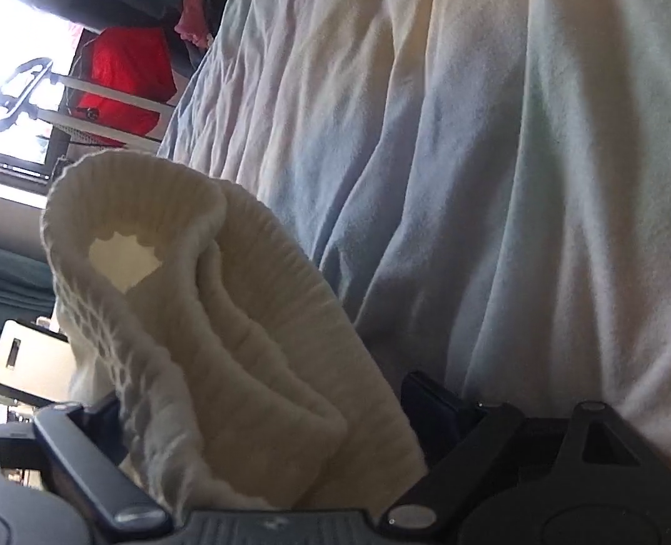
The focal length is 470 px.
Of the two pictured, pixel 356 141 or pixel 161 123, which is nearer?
pixel 356 141

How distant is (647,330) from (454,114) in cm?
10.7

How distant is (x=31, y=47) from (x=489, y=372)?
6.261 ft

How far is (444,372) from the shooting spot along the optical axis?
0.149 metres

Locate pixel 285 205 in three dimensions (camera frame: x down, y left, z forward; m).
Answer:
(-0.039, 0.029, 0.268)

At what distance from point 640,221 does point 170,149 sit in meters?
0.598

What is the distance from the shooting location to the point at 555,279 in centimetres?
11.6

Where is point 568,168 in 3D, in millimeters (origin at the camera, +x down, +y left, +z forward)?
(-29, -66, 117)

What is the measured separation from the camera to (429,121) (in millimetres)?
176

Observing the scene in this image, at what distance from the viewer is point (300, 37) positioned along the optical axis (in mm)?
321

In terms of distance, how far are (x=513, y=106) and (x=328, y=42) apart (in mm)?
178

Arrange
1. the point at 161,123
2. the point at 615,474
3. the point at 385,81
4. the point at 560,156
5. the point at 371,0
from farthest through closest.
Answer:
the point at 161,123
the point at 371,0
the point at 385,81
the point at 560,156
the point at 615,474

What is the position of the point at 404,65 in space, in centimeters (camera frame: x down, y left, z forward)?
(-9.9, -3.5, 20.8)

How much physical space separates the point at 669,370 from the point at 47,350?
1.739 metres

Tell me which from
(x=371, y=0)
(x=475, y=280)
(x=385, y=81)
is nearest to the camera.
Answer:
(x=475, y=280)

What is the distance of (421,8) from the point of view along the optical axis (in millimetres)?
213

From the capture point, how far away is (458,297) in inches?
5.83

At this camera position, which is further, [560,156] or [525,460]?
[560,156]

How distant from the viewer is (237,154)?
381 millimetres

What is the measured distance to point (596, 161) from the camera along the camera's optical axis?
0.361ft

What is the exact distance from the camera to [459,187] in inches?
6.08

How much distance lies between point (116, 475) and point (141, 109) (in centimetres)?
137.4

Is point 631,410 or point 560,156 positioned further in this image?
point 560,156
